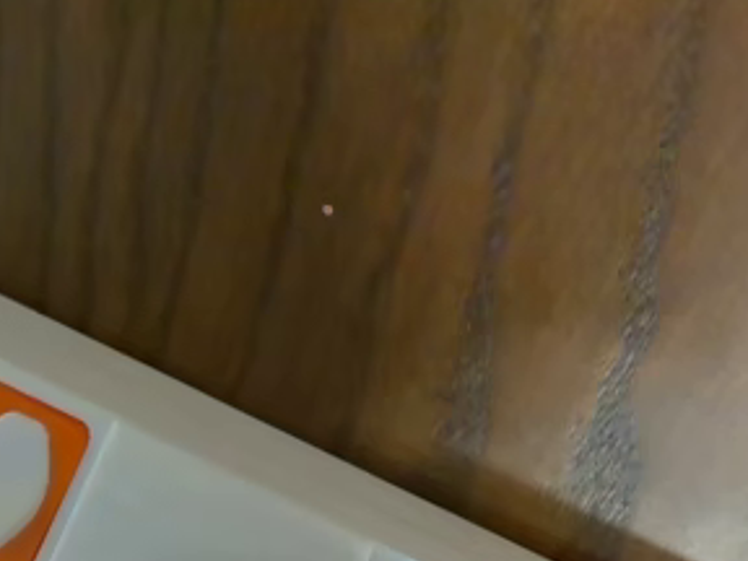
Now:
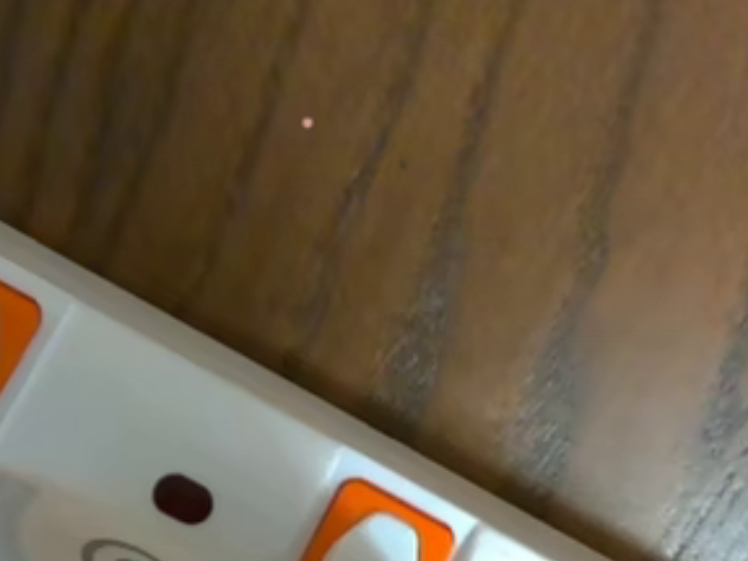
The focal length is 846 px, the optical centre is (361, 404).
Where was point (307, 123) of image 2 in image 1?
[328, 210]
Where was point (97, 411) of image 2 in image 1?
[141, 522]
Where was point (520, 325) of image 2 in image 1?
[567, 394]
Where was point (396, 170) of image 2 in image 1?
[422, 248]
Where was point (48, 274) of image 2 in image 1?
[93, 393]
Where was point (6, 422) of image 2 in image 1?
[64, 535]
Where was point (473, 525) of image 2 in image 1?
out of view
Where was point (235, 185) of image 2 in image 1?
[266, 276]
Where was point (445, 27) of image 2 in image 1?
[459, 96]
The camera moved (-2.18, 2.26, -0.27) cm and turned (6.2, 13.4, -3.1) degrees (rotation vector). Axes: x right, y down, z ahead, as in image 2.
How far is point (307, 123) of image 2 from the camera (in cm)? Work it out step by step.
In image 1: (328, 210)
Lens distortion: small
Corrected for the turn = (328, 210) rotated by (-6.2, -13.4, 3.1) degrees = (135, 293)
Parallax in x = 135 − 307 = -172 px
Pixels from centre = 135 − 361 = -226 px
Depth = (focal length × move right − pixels from centre × move ahead) ÷ parallax = (846 × (-2.18) − (-226) × (-0.27)) ÷ (-172) = (-1844.28 − 61.02) ÷ (-172) = -1905.3 ÷ (-172) = 11.1 cm
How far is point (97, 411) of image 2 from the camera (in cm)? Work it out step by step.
In image 1: (141, 522)
Lens distortion: small
Corrected for the turn = (141, 522) rotated by (-6.2, -13.4, 3.1) degrees = (-106, 615)
Parallax in y = 615 − 411 = 204 px
Pixels from centre = 615 − 404 = 211 px
Depth = (focal length × move down − pixels from centre × move ahead) ÷ parallax = (846 × 2.26 − 211 × (-0.27)) ÷ 204 = (1911.96 − (-56.97)) ÷ 204 = 1968.93 ÷ 204 = 9.7 cm
